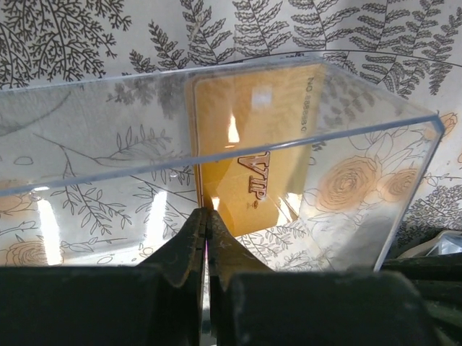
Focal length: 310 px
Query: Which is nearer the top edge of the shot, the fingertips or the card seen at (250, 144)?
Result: The card seen at (250, 144)
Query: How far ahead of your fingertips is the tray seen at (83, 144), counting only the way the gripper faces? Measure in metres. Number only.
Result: 0.010
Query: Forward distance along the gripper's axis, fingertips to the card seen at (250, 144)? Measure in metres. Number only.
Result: 0.020
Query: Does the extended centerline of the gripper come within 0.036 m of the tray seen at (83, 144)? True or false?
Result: False
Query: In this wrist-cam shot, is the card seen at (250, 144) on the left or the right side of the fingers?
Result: right
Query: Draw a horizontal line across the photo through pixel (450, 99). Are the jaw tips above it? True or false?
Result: False
